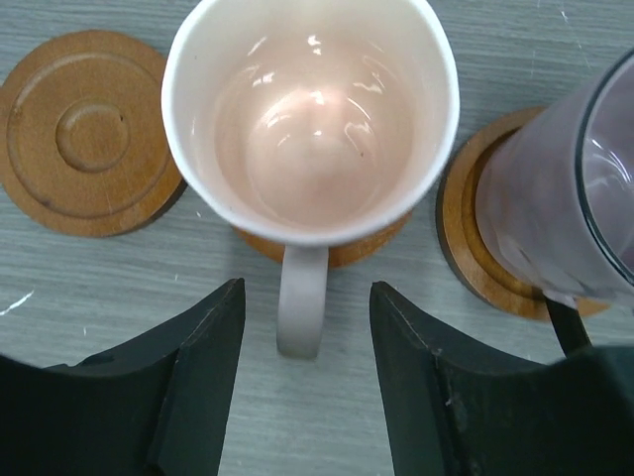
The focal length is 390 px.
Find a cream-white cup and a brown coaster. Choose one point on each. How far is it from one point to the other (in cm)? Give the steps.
Cream-white cup: pixel (219, 34), depth ≈ 11.7 cm
Brown coaster: pixel (89, 169), depth ≈ 20.5 cm
Offset in the image plane ≈ 9.3 cm
Depth offset = 20.5 - 11.7 = 8.8 cm
Distance = √(offset in the image plane² + depth offset²) = √(9.3² + 8.8²) = 12.8 cm
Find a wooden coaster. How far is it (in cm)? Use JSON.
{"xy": [344, 255], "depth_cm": 19.6}
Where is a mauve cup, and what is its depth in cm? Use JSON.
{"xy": [556, 193], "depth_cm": 12.0}
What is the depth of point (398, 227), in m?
0.198
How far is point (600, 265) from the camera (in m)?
0.114
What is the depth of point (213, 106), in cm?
12.9
